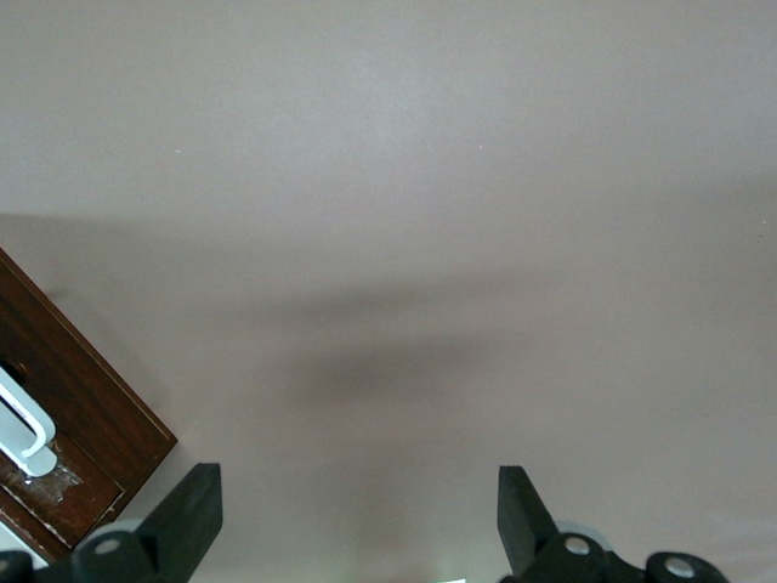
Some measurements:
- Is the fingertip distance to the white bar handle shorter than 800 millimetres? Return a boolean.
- true
